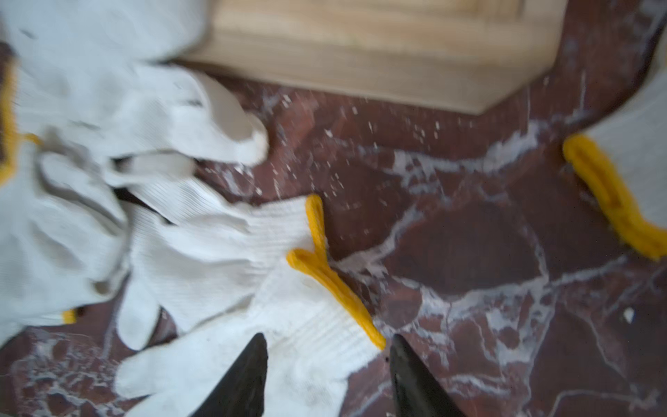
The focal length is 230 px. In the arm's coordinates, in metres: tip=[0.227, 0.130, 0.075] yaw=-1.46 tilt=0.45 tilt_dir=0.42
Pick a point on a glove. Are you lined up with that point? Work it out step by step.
Glove: at (311, 317)
Spot straight below the gripper: (338, 299)
Gap right in the image ≈ -0.018 m
Gap up in the image ≈ -0.014 m
Image right, in the arm's axes = (cos(yaw), sin(yaw)) = (cos(-1.46), sin(-1.46)) = (0.111, -0.994)
Image up, in the arm's axes = (-sin(yaw), cos(yaw)) = (0.994, 0.111)
Move = gap right × image right + gap up × image up = -0.018 × (0.111, -0.994) + (-0.014) × (0.994, 0.111) = (-0.016, 0.016) m
Goal = tip + move = (0.227, 0.130) + (-0.016, 0.016) = (0.211, 0.146) m
Distance to move = √((-0.016)² + 0.016²) = 0.023 m
Lined up (within 0.02 m)? 0.023 ≥ 0.02, so no
